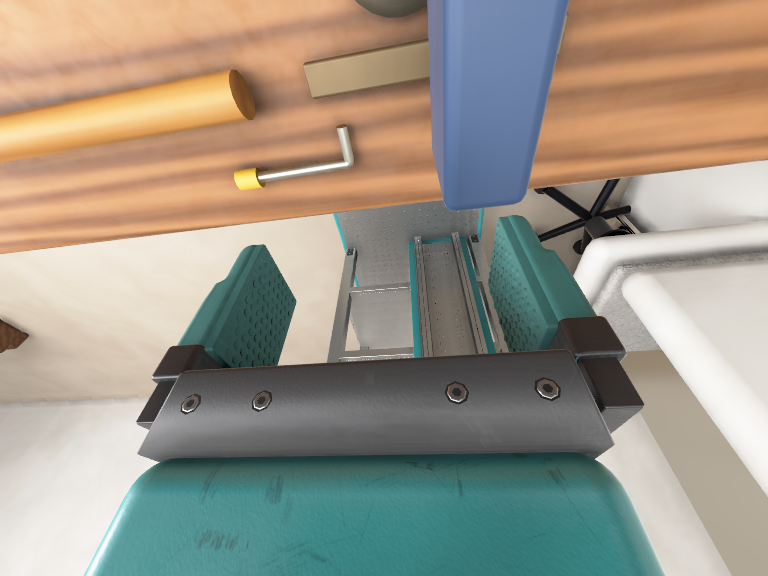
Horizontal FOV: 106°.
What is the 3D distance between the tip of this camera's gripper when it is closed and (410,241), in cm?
105.7

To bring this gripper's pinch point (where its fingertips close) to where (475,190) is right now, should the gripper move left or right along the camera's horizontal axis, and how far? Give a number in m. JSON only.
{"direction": "right", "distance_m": 0.054}

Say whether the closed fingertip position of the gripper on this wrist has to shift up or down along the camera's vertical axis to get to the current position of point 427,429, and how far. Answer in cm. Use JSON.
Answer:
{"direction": "down", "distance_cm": 3.8}

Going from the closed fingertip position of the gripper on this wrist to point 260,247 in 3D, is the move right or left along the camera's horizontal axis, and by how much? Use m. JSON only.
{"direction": "left", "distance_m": 0.051}

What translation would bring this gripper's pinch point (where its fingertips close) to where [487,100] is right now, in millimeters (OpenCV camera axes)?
(49, -78, 5)

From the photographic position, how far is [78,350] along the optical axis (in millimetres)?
2152

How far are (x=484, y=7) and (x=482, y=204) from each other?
0.089 metres

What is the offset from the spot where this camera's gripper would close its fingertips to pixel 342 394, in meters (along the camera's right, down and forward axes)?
(-0.009, 0.034, -0.067)

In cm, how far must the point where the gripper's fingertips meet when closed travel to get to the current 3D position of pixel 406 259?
111.7

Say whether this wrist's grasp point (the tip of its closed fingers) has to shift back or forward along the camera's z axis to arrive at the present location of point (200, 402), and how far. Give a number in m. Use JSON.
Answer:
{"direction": "back", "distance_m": 0.063}

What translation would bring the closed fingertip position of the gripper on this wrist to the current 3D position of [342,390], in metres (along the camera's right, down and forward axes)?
(-0.009, 0.033, -0.066)

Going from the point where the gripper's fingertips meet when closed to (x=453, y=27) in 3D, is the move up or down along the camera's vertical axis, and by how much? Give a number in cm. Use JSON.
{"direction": "up", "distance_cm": 9.6}

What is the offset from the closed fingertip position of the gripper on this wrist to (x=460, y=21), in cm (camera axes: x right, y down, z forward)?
(3.1, -9.7, -1.4)

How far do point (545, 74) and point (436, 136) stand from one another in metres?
0.072

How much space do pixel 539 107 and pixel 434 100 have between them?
69 mm

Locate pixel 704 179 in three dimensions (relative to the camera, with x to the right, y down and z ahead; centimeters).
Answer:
(91.3, -30.9, 82.8)

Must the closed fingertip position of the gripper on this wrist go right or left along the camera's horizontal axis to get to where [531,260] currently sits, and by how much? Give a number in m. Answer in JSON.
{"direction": "right", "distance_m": 0.047}

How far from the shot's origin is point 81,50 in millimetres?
261

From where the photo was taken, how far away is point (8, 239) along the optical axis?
1.389 feet

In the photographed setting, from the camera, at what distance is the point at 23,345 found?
83.41 inches
